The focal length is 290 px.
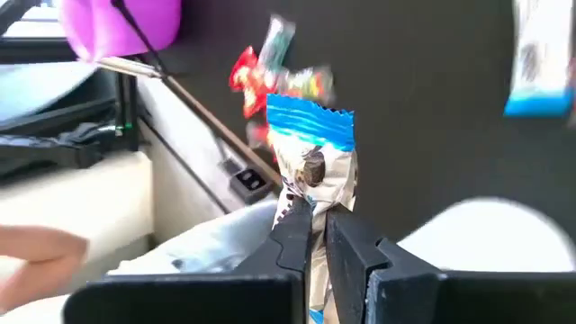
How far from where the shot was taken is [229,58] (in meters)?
0.42

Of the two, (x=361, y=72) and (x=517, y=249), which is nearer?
(x=517, y=249)

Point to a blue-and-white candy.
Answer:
(310,148)

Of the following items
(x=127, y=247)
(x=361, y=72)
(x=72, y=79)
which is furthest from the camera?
(x=127, y=247)

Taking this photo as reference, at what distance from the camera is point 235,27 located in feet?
1.28

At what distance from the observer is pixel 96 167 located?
254.0 centimetres

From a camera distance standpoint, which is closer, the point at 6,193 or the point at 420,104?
the point at 420,104

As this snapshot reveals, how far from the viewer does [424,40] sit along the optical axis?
0.804 feet

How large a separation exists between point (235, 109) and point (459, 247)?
34.2 cm

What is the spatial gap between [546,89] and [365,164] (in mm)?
165

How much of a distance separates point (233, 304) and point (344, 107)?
300 mm

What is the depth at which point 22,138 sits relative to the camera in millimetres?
654

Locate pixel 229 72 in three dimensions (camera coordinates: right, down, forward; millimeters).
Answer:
(-94, -132, 427)

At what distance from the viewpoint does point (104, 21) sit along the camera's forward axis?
373 millimetres

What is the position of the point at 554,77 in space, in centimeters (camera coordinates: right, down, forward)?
(17.2, -5.6, 19.0)

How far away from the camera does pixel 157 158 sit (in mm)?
2671

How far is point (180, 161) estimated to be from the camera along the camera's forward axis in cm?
237.7

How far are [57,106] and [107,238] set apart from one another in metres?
1.28
